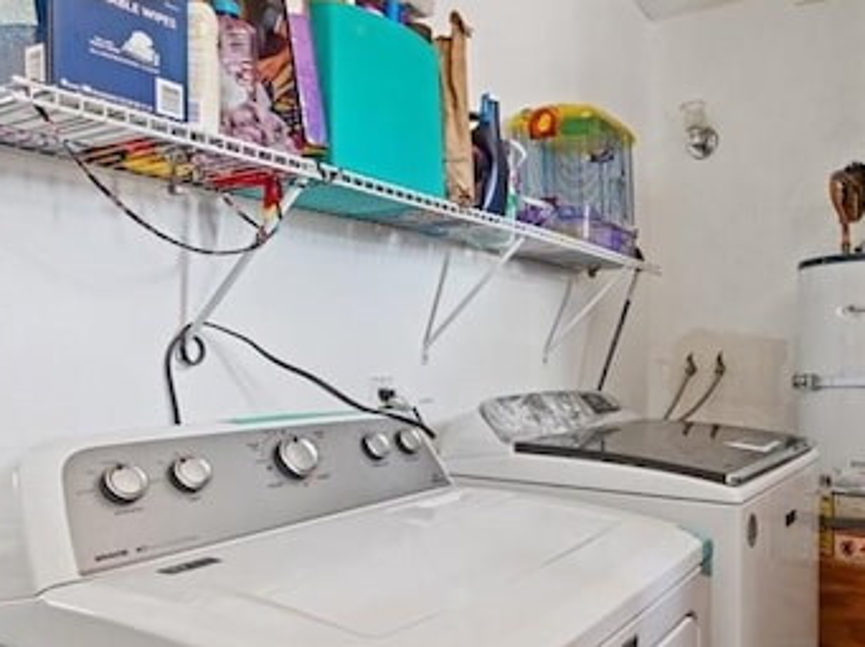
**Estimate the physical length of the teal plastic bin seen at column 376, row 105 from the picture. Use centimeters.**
29 cm

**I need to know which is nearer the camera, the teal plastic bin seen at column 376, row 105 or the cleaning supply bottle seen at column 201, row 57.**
the cleaning supply bottle

